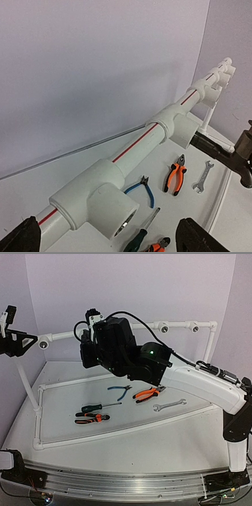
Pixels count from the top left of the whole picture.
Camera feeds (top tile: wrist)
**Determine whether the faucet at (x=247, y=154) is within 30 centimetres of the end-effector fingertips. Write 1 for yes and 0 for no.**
1

